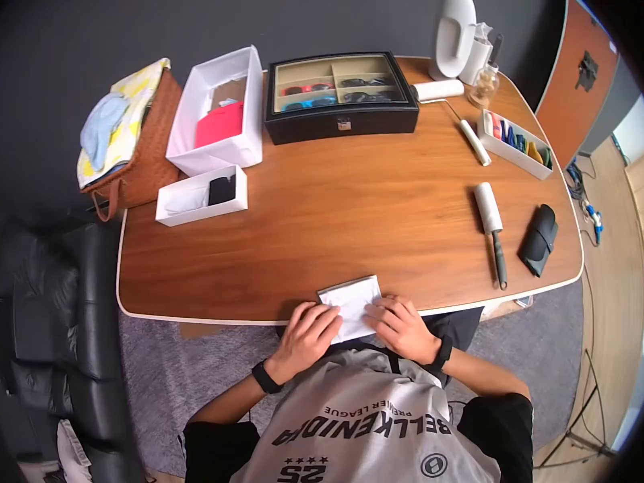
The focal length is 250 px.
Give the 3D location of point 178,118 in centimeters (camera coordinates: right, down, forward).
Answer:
(-35.4, -31.9, 49.3)

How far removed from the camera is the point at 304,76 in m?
0.58

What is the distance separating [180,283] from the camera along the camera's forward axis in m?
0.49

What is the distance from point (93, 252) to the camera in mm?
961

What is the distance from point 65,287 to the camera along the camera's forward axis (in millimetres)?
801

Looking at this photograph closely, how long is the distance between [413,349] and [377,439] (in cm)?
18.4

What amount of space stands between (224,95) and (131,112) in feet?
1.01

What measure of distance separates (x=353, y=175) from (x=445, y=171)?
211 mm

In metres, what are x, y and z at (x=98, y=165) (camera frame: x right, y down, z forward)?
(-0.479, -0.176, 0.355)

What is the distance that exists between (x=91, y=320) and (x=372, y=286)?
1.50 meters

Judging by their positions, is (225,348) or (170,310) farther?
(225,348)

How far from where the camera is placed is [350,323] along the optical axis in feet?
1.39

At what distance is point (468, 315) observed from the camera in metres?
0.56

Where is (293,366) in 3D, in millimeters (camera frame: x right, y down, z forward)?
(-44, 211, 378)

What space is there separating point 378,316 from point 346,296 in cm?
7.1

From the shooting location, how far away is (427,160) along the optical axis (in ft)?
1.62

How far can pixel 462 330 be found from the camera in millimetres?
555

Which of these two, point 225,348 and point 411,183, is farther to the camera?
point 225,348

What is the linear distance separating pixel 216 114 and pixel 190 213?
279 millimetres

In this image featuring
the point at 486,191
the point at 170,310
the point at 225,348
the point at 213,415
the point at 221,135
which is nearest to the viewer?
the point at 213,415

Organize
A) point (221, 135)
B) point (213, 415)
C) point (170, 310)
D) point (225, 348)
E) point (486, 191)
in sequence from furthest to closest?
1. point (225, 348)
2. point (221, 135)
3. point (170, 310)
4. point (486, 191)
5. point (213, 415)

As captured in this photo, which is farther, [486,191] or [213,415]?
[486,191]

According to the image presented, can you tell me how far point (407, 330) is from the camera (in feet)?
1.25
